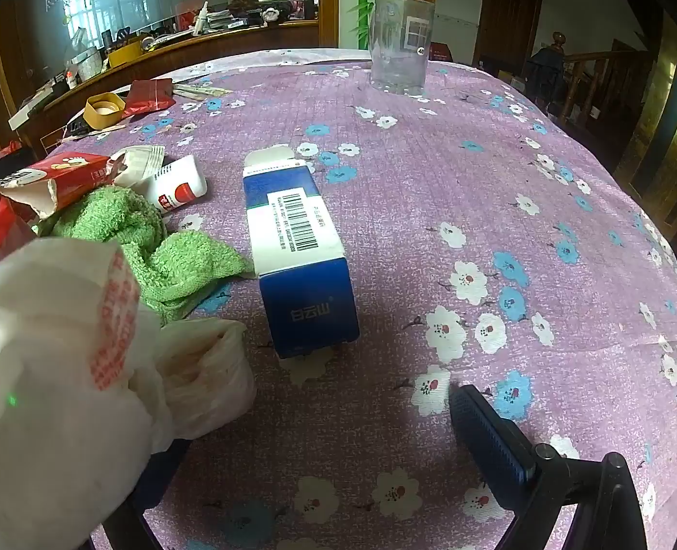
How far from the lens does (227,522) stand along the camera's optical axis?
7.6 centimetres

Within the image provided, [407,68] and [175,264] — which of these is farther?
[407,68]

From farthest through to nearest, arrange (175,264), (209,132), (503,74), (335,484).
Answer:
(503,74) → (209,132) → (175,264) → (335,484)

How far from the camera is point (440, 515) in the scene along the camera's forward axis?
8.0 centimetres

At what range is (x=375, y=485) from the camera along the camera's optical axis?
3.49 inches

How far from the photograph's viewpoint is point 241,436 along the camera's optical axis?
0.323 ft

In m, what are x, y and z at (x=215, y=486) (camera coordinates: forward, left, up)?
(0.085, 0.047, -0.080)

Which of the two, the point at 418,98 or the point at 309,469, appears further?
the point at 418,98

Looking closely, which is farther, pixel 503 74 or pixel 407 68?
pixel 503 74

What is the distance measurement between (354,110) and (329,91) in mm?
81

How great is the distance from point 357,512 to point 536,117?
54.2cm

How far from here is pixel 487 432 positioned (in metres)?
0.074

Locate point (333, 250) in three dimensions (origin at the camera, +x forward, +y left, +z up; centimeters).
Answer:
(11.2, 0.2, 0.9)

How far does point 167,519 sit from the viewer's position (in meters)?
0.072

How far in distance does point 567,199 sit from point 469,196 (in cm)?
12.5

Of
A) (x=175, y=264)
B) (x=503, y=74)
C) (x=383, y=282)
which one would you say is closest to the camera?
(x=175, y=264)

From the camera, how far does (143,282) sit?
0.105 meters

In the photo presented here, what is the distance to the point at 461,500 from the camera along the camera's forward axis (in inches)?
3.26

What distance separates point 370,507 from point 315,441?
1.34 inches

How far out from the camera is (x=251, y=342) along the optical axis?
0.407 ft

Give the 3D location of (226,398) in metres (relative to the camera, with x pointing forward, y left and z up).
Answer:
(0.085, 0.036, -0.039)

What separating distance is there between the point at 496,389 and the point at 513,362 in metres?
0.018

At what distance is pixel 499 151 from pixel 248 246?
0.264 m
